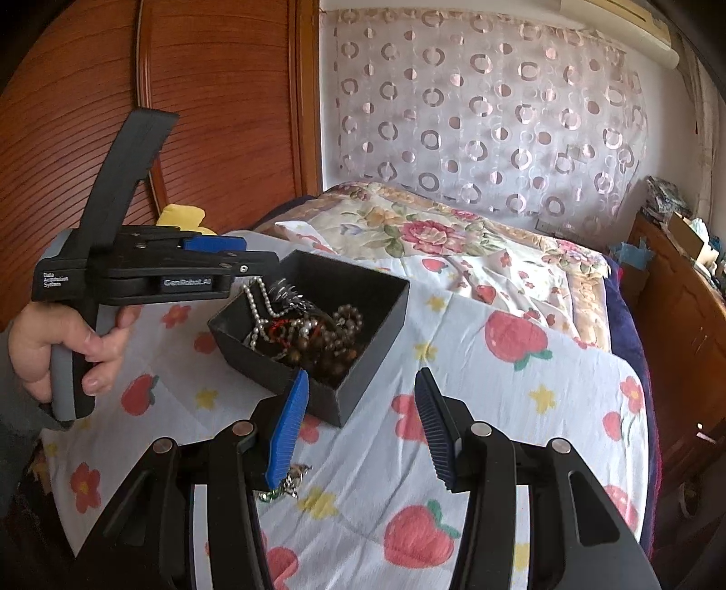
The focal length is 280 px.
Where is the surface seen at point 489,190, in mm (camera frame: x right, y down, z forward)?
(895, -809, 1691)

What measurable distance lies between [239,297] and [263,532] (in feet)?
0.629

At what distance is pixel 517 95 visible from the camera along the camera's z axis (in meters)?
1.179

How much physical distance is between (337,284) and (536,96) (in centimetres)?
190.7

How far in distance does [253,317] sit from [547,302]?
2.680ft

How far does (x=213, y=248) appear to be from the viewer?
20.8 centimetres

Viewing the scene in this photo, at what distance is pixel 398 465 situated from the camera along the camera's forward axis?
176mm

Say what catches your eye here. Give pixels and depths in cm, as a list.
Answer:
- cloth (521, 408): 20.4 cm

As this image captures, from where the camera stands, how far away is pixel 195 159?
72.7 cm

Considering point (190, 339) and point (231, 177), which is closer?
point (190, 339)

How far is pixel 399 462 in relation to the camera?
0.178 metres

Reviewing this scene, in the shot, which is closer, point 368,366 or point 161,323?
point 368,366

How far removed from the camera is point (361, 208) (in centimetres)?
113.9

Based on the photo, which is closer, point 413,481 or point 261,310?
point 413,481

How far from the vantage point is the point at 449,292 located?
0.324 meters

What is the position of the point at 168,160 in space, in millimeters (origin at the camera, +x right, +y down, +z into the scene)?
(-611, -461, 637)

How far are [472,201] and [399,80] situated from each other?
1.034 meters

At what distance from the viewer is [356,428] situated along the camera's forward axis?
0.200m
